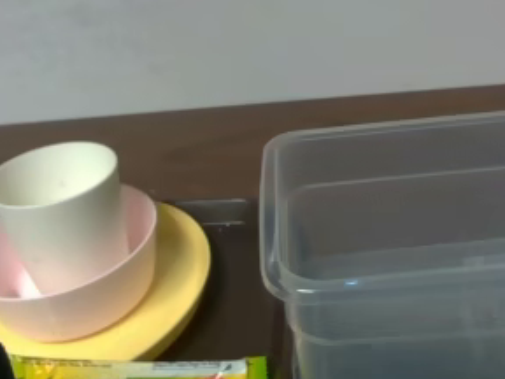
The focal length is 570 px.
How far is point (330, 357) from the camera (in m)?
0.234
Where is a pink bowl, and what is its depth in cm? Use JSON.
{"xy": [60, 316], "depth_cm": 31.3}
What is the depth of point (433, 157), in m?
0.322
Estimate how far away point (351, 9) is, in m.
0.568
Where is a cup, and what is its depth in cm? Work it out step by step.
Location: (71, 228)
Opposite edges: (11, 239), (119, 185)
Span in pixels = sqrt((119 - 11)^2 + (239 - 185)^2) = 121 px
Physical span: about 6.4 cm
Distance from the camera = focal length * physical span / span in pixels = 570 * 6.4 / 121 = 30.1 cm
